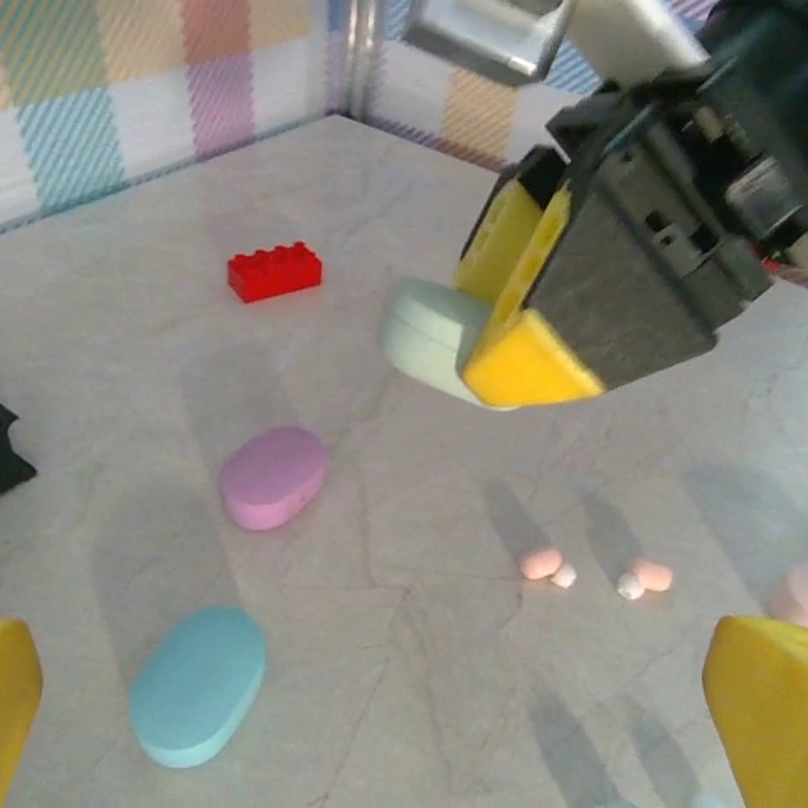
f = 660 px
Would lifting the smooth oval teal case at column 194, row 691 straight up in the picture leave it on the left side of the image? Yes.
If the centre marker had to be moved to sit on the red block at column 268, row 273, should the marker go left or right? Left.
